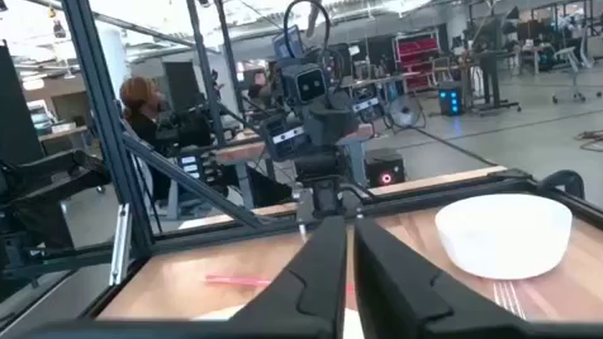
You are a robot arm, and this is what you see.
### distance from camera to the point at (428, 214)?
The camera is 74 centimetres from the point at (428, 214).

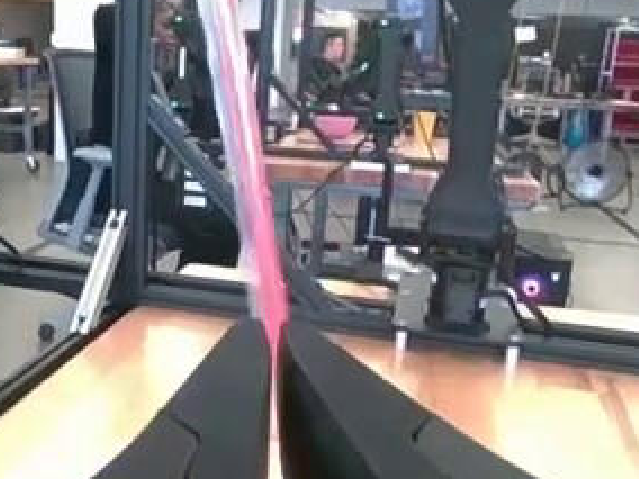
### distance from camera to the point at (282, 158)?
The camera is 218 centimetres from the point at (282, 158).

